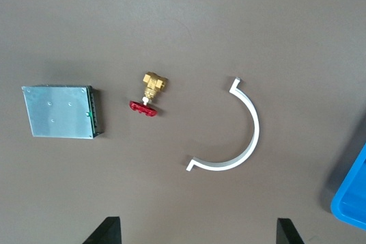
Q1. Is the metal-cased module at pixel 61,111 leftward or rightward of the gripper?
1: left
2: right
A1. 1

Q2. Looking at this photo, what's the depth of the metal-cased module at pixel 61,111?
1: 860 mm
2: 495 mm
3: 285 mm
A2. 2

